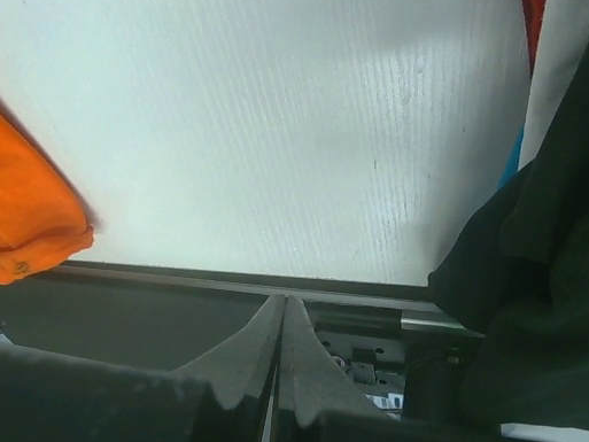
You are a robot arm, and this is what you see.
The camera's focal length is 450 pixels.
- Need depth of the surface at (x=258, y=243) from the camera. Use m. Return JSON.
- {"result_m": 0.307}
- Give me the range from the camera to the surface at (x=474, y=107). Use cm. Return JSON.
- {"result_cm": 22.4}
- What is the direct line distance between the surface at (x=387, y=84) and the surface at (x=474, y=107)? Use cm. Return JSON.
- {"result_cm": 4.5}
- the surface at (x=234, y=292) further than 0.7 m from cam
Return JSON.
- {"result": false}
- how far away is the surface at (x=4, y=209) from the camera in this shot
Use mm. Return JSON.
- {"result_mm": 312}
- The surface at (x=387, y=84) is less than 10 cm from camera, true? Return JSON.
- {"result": false}
